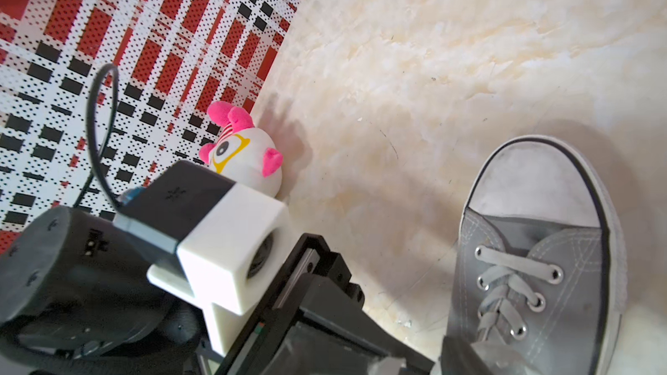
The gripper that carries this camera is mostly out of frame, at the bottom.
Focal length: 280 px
Q: nearest to the jaws — the grey sneaker or the pink-and-white plush toy?
A: The grey sneaker.
